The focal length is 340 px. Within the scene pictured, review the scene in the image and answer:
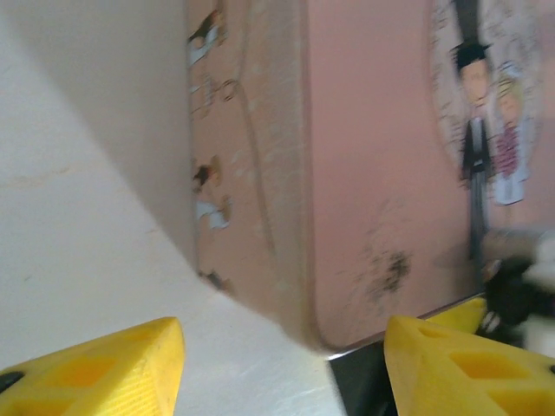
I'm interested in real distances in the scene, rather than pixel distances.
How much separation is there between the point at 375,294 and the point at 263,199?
5.0 centimetres

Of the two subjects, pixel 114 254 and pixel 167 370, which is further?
pixel 114 254

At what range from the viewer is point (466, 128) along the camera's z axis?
5.80 inches

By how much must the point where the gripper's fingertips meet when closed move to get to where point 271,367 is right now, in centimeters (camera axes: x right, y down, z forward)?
(-0.5, 5.7, 10.2)

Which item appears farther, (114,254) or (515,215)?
(515,215)

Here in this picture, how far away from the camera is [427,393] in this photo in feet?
0.225

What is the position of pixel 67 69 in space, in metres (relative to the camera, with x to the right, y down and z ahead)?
(-0.083, -0.054, 0.133)

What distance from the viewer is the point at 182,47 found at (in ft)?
0.520

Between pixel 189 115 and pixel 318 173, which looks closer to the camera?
pixel 318 173

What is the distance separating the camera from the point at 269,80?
0.106 metres

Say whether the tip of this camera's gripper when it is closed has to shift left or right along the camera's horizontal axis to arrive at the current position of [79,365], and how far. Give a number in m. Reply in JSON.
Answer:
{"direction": "left", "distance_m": 0.043}

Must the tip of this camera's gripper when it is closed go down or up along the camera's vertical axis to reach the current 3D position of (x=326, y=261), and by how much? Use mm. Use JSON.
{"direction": "up", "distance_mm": 19}

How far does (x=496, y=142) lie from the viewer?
0.163 m

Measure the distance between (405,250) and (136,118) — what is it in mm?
124

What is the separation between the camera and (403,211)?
0.123m

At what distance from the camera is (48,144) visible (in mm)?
131

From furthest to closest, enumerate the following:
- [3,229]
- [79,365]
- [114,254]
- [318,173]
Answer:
1. [114,254]
2. [3,229]
3. [318,173]
4. [79,365]

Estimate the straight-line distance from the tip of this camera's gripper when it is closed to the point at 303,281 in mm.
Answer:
16

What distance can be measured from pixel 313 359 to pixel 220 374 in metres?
0.064

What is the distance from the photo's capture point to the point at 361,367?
0.167 meters

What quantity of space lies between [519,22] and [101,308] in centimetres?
24.0

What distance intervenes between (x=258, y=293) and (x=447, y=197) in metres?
0.086

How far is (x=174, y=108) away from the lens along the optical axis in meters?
0.158

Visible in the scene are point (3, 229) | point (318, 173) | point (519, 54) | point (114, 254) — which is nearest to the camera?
point (318, 173)

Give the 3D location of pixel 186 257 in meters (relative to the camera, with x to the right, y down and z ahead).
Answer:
(-0.044, 0.024, 0.165)

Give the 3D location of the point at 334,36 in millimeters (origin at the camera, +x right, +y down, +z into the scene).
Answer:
(17, -52, 102)

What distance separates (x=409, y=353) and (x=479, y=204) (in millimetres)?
107
